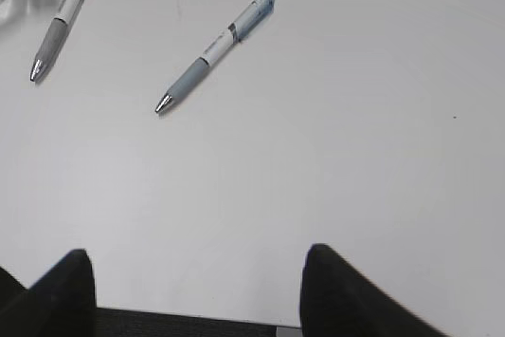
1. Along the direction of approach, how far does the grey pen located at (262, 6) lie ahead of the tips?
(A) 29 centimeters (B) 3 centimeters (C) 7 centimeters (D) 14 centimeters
(A) 29 centimeters
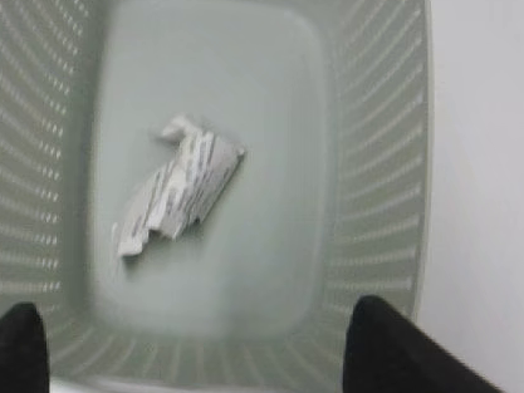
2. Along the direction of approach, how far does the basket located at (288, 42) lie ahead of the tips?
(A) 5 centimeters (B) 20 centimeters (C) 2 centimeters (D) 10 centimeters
(B) 20 centimeters
